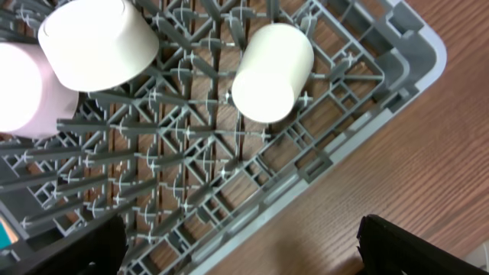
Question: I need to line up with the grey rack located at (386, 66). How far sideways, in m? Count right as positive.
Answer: 0.161

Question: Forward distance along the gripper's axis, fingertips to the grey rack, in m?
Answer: 0.215

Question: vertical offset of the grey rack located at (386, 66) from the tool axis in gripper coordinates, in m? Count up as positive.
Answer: 0.028

